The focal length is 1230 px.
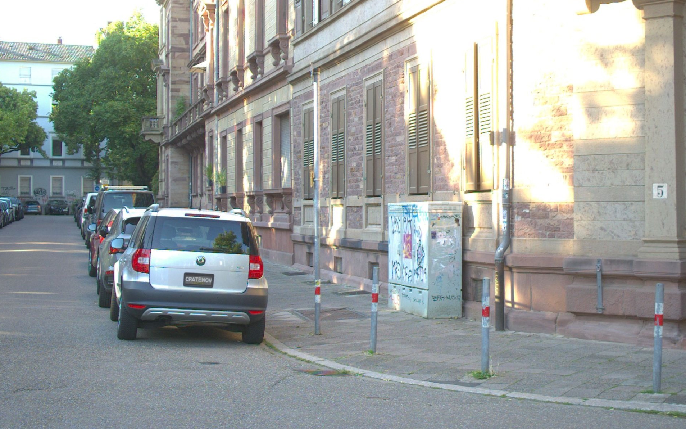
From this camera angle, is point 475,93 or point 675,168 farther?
point 475,93

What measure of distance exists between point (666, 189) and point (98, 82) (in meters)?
67.8

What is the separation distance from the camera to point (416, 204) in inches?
717

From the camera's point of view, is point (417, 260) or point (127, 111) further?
point (127, 111)

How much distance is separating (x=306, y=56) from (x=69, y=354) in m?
16.6

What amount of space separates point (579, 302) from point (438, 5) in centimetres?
575

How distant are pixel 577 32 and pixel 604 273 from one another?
2.91 m

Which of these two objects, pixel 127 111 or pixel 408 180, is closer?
pixel 408 180

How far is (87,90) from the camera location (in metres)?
77.5

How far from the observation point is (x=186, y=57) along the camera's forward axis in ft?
205

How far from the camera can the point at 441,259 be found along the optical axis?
669 inches

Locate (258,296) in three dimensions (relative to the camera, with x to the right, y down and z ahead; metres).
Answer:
(-1.01, 0.97, 14.69)

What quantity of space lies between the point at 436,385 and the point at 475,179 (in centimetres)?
597

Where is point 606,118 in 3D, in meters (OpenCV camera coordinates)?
(3.08, -1.11, 14.42)

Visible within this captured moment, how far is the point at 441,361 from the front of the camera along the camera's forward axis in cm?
1328

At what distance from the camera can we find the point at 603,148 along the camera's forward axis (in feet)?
47.6

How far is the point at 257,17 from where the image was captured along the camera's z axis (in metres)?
36.4

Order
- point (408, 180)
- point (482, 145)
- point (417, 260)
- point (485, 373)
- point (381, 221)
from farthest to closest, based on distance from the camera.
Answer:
point (381, 221) → point (408, 180) → point (417, 260) → point (482, 145) → point (485, 373)

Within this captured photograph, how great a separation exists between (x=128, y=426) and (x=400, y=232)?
41.7 feet

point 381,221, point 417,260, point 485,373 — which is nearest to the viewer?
point 485,373

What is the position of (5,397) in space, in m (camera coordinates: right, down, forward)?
(-2.81, 1.52, 10.27)

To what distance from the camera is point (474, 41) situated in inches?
681

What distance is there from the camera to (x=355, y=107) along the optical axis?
24.2 metres
